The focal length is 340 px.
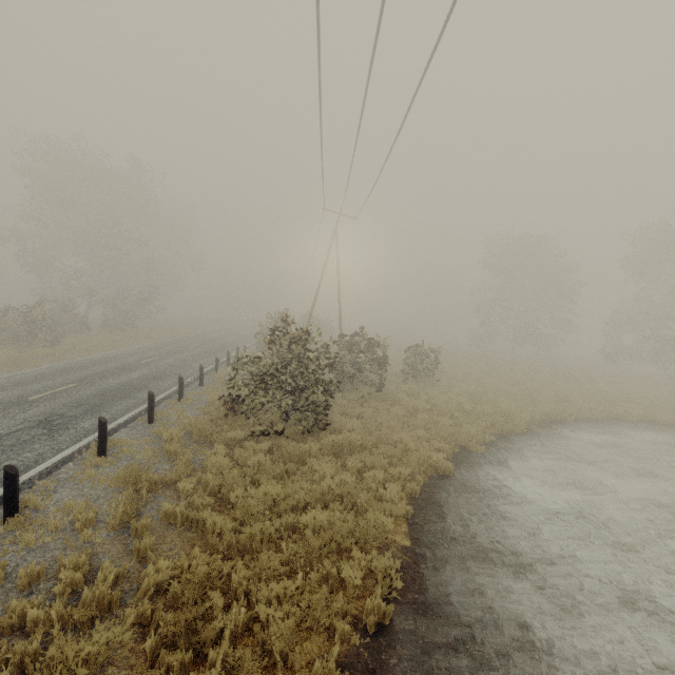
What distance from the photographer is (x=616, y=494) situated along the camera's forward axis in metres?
9.58

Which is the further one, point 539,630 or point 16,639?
point 539,630

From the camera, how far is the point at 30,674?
3566 millimetres

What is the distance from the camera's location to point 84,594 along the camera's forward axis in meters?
4.32

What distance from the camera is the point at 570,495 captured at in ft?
30.3

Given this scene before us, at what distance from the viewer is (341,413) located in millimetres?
13500

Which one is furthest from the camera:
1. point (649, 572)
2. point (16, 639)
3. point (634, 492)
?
point (634, 492)

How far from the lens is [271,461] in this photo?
9195 millimetres

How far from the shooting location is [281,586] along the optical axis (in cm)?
486

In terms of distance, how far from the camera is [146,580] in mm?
4805

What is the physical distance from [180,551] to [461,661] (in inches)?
179

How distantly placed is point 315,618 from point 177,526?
314 cm

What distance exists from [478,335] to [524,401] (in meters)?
26.3

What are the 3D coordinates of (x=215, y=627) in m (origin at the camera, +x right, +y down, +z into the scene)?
(-1.59, 3.78, 4.41)

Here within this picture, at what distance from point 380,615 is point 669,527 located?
8.13 meters

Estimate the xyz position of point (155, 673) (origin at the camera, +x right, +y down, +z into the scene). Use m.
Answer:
(-2.03, 3.75, 3.77)

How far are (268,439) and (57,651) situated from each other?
7.07m

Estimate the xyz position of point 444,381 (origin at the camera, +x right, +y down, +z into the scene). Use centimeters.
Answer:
(666, 272, 2100)

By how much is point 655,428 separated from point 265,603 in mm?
19630

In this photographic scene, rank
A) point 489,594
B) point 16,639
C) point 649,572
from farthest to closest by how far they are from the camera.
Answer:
point 649,572, point 489,594, point 16,639

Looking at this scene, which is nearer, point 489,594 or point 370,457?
point 489,594
